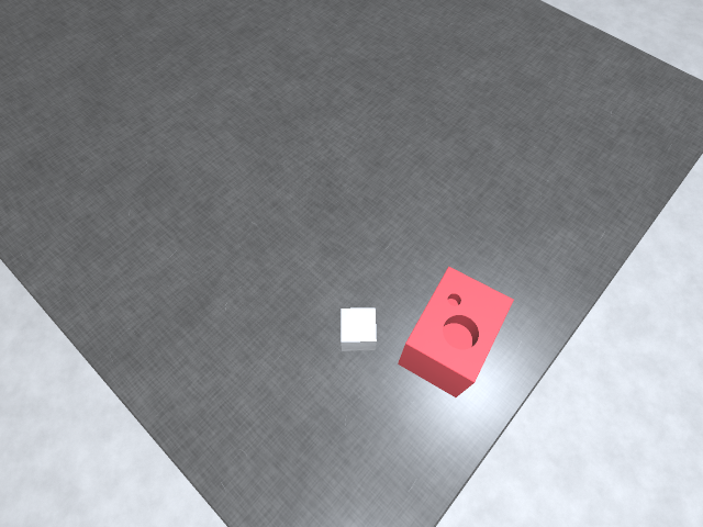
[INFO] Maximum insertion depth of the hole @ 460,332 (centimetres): 2.3 cm
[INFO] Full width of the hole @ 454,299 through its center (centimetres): 1.2 cm
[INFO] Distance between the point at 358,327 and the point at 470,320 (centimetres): 10.6 cm
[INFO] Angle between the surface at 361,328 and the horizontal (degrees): 0°
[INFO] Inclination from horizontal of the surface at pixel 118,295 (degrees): 0°
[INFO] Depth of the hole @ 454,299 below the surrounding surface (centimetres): 1.3 cm
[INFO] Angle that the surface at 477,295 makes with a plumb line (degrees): 90°
